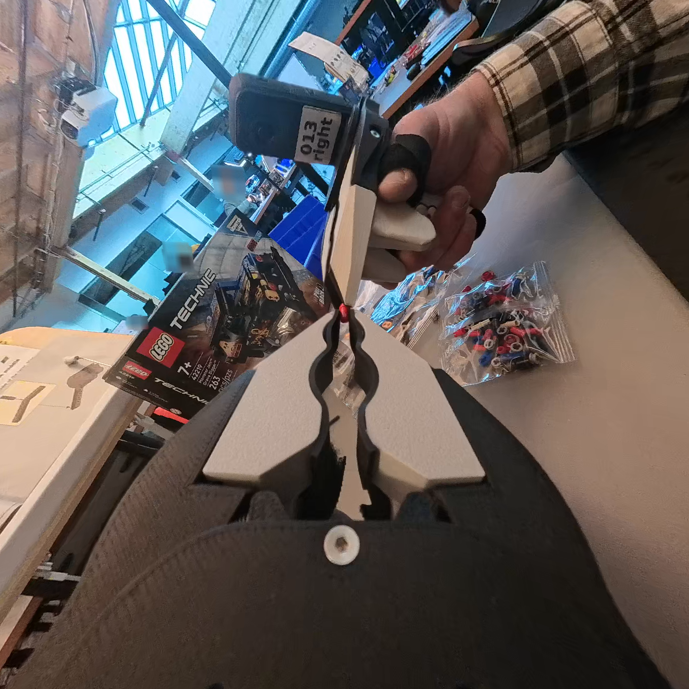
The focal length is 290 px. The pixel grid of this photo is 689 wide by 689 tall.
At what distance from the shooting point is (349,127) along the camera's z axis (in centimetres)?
18.4

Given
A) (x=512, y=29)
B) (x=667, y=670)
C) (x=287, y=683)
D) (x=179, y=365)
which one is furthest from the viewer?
(x=512, y=29)

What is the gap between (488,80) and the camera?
0.194m

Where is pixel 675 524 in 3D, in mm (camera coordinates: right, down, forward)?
(134, 73, 117)

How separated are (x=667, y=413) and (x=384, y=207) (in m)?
0.173

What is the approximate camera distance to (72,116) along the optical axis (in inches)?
127.61

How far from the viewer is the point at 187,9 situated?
466.5 centimetres

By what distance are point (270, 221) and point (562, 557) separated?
10.269ft

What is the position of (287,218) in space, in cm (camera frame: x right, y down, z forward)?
(-12.9, -28.4, 65.2)

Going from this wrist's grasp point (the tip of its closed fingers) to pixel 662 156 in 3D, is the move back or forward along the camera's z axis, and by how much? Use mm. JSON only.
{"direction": "forward", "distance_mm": 33}

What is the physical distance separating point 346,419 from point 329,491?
7.1 cm

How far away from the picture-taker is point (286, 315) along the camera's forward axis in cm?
34.1

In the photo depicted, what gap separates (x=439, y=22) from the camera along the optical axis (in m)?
1.469

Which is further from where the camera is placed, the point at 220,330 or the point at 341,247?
the point at 220,330

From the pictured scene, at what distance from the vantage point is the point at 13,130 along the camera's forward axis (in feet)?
11.219

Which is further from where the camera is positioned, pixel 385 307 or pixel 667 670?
pixel 385 307

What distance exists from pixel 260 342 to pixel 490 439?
0.981 feet

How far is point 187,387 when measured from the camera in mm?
266

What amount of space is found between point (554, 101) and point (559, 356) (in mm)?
168

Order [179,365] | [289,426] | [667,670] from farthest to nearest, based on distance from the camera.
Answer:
[179,365]
[667,670]
[289,426]

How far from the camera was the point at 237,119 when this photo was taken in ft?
0.648

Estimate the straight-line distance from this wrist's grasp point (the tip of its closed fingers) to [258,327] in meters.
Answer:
0.219

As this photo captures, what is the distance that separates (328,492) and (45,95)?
18.202 ft

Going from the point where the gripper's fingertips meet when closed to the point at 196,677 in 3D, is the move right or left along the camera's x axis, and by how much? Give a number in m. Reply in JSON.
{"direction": "left", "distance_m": 0.019}

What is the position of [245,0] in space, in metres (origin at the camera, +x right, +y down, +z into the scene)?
(-1.514, -5.272, 4.426)

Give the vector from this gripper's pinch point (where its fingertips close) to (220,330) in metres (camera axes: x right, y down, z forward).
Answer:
(-0.131, 0.001, 0.155)

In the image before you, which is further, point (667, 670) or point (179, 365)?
point (179, 365)
